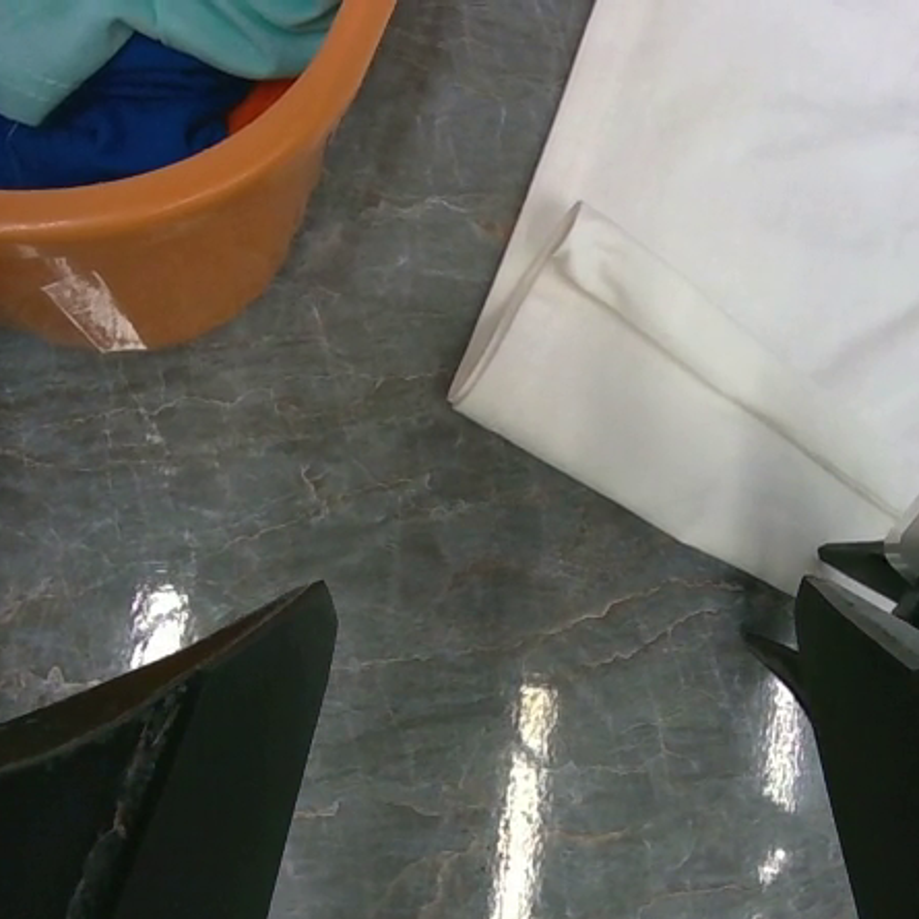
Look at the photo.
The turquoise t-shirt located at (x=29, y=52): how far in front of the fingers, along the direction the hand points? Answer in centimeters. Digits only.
16.4
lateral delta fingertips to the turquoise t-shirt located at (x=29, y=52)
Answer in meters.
left by 0.153
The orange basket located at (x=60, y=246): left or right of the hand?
left
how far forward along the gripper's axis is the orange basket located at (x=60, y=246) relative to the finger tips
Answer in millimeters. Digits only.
52
